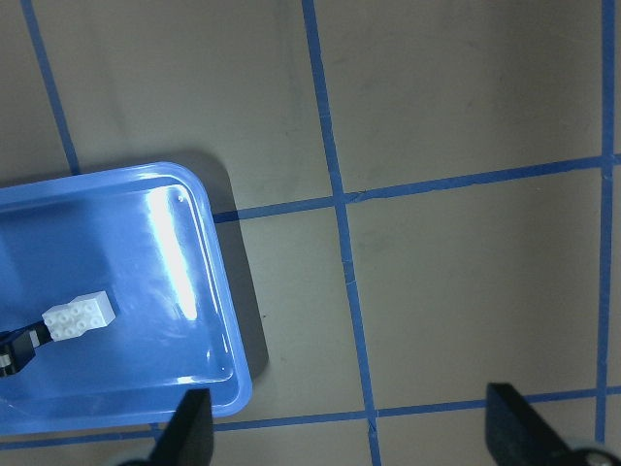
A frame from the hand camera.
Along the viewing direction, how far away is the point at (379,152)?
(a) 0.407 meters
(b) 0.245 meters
a
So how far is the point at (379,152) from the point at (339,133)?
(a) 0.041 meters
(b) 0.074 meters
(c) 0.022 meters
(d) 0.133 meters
a
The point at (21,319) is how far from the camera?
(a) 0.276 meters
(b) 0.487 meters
b
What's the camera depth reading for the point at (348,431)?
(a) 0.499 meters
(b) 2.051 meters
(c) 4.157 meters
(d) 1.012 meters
a
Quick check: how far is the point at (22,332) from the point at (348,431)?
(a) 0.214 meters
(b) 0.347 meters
b
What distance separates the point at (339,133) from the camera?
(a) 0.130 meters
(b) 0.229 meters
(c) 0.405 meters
c
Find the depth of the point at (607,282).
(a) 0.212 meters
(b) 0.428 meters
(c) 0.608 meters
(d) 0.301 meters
b
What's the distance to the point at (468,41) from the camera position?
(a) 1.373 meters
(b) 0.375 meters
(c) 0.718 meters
b
